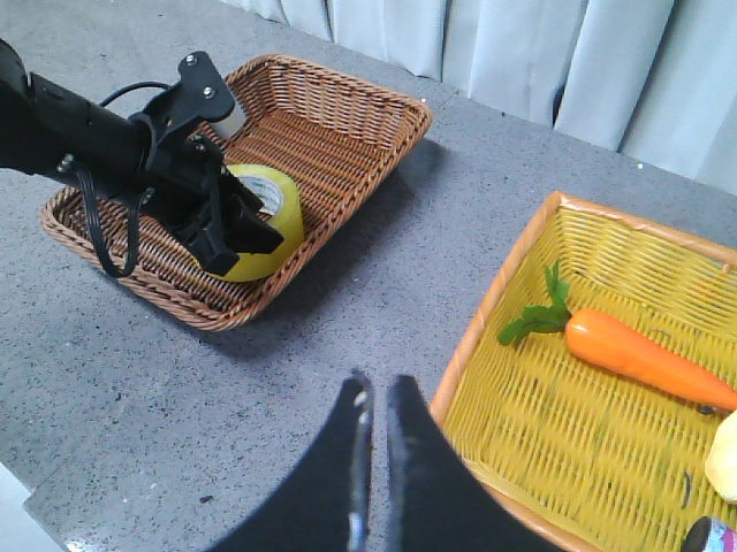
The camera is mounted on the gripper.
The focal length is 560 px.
which farther the spot at (637, 105) or the spot at (377, 327):
spot at (637, 105)
which farther the spot at (422, 326) or the spot at (27, 170):
spot at (422, 326)
which farther the spot at (182, 442) or the spot at (379, 286):
spot at (379, 286)
the spot at (268, 343) distance from lens (metres):
0.491
